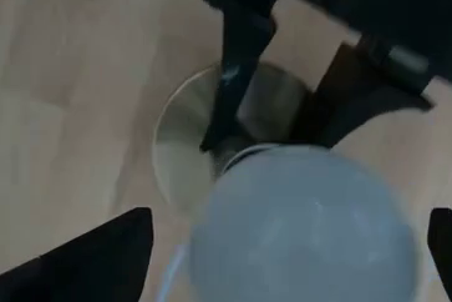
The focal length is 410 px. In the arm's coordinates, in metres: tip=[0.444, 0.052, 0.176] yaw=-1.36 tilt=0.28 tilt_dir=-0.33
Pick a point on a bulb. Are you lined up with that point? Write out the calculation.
Bulb: at (301, 256)
Where the gripper would land: (290, 221)
Gap right in the picture ≈ -0.002 m
Gap up in the picture ≈ -0.002 m
Picture right, in the arm's axes = (cos(yaw), sin(yaw)) = (cos(-1.36), sin(-1.36)) = (0.209, -0.978)
Picture up, in the arm's axes = (-sin(yaw), cos(yaw)) = (0.978, 0.209)
Move = gap right × picture right + gap up × picture up = -0.002 × (0.209, -0.978) + (-0.002) × (0.978, 0.209) = (-0.002, 0.002) m
New position = tip + move = (0.444, 0.052) + (-0.002, 0.002) = (0.442, 0.054) m
Length of the move = √((-0.002)² + 0.002²) = 0.003 m
Lined up (within 0.02 m)? 0.003 < 0.02, so yes
